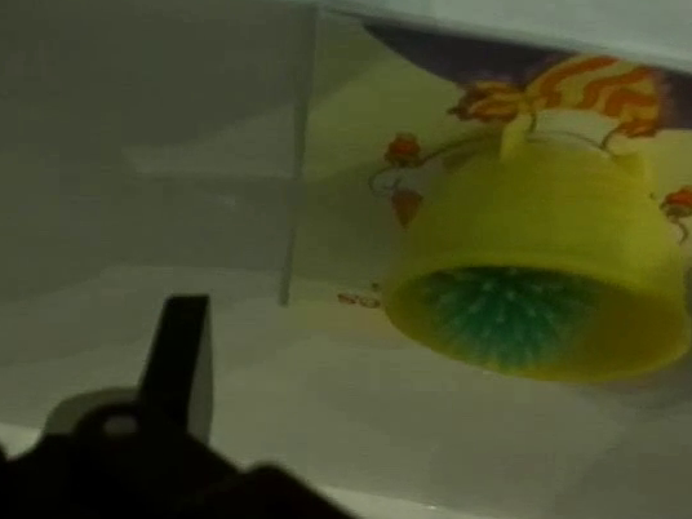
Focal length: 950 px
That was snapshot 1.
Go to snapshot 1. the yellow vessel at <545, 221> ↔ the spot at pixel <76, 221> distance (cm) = 14
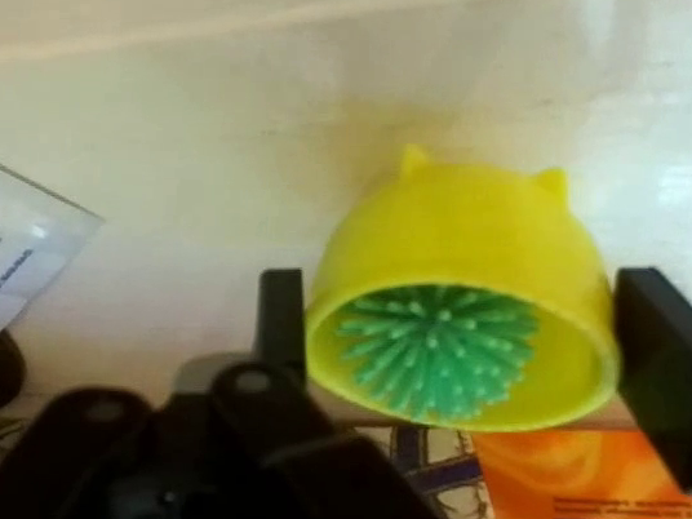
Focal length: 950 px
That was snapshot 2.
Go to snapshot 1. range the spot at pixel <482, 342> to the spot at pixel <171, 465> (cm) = 11
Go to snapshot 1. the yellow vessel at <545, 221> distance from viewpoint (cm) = 17
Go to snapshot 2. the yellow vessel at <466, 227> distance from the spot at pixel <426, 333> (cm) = 3
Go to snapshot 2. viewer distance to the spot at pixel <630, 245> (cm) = 20
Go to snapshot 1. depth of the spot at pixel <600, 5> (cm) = 17
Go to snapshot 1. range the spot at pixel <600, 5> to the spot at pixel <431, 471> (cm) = 29
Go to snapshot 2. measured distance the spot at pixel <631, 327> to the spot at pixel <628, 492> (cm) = 10
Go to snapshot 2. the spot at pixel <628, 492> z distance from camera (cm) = 24
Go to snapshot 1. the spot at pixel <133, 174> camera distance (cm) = 23
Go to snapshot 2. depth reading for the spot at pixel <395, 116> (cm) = 18
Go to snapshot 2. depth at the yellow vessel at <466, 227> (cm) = 15
